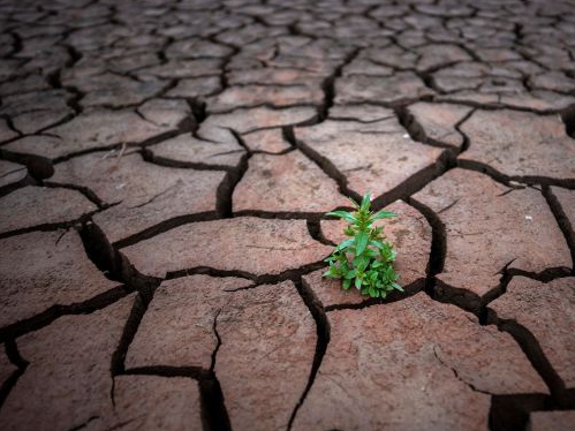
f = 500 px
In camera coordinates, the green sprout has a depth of 0.515 meters.
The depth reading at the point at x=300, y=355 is 0.465 meters.
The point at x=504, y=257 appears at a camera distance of 0.567 meters.
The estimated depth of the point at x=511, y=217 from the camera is 0.629 meters.
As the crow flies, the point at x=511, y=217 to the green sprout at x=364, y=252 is 0.221 meters.
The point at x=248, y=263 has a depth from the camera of 0.565 meters.
